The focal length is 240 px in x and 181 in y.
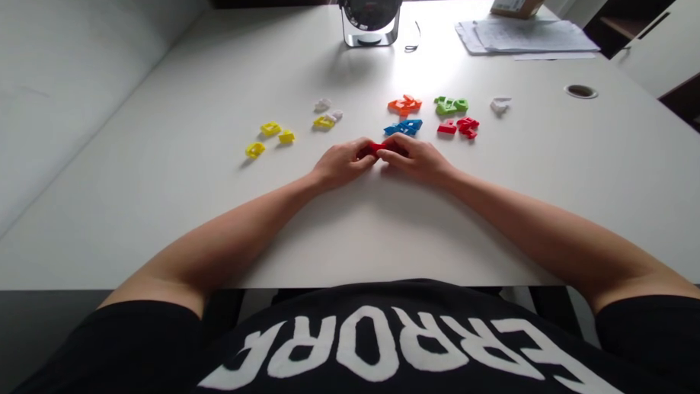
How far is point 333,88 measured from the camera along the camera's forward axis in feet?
1.812

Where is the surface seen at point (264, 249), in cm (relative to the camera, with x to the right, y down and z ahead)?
(-11.5, 9.3, 33.2)

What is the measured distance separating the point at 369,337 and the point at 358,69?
722 mm

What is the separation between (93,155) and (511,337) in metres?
0.768

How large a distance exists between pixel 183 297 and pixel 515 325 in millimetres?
350

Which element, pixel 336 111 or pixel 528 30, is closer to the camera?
pixel 336 111

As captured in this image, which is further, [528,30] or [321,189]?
[528,30]

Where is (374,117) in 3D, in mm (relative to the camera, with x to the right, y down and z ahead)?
(53, -227, 490)

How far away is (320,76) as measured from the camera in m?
0.582

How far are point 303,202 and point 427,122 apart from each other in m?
0.343

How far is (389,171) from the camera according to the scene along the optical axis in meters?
0.412

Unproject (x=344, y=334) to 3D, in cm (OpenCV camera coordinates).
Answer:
(-0.4, 17.6, 24.3)

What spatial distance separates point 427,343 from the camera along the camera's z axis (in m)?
0.204

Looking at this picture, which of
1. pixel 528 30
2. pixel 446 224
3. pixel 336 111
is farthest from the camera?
pixel 528 30

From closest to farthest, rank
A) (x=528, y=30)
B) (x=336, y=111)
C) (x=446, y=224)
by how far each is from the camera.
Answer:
(x=446, y=224), (x=336, y=111), (x=528, y=30)

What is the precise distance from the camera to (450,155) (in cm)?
43.0

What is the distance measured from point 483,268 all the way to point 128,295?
40.3 cm

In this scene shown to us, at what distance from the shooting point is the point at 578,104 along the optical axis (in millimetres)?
478

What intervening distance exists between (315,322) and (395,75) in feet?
2.229

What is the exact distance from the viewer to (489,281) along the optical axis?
0.310m

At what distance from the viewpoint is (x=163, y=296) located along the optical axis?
253 millimetres

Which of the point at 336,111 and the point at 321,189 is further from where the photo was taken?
the point at 336,111

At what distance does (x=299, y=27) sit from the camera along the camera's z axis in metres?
0.724
